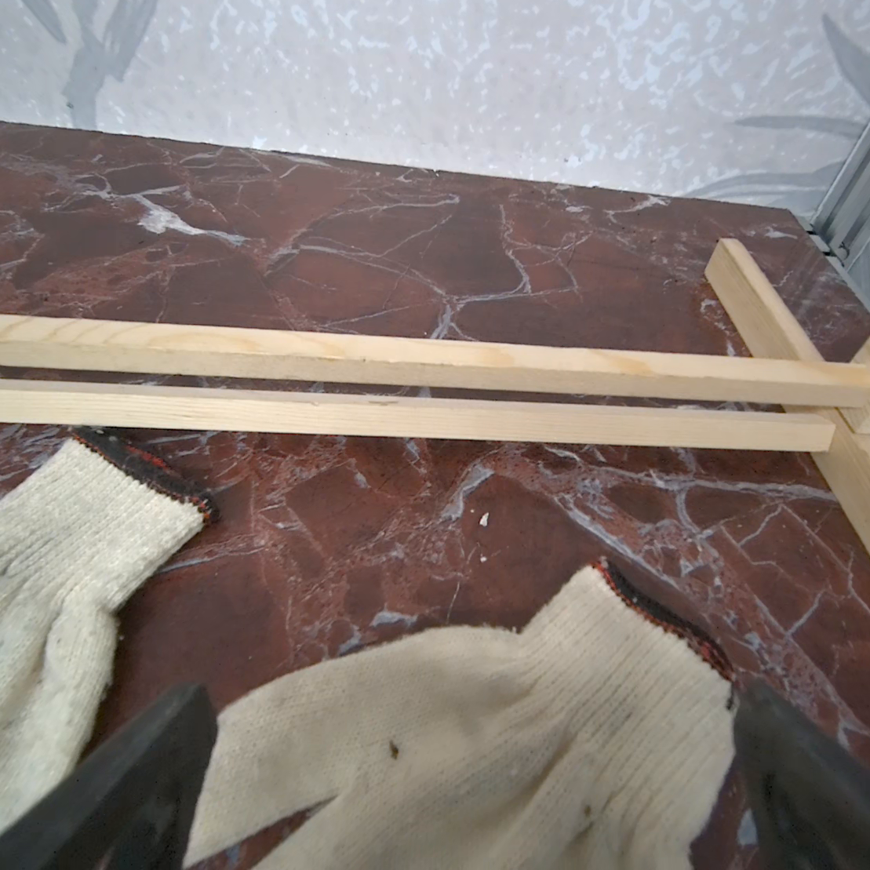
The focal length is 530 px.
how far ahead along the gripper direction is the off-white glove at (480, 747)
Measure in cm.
2.9
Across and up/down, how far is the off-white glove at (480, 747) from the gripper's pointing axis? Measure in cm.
0.3 to the right, 5.7 down
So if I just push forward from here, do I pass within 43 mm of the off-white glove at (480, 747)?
No.
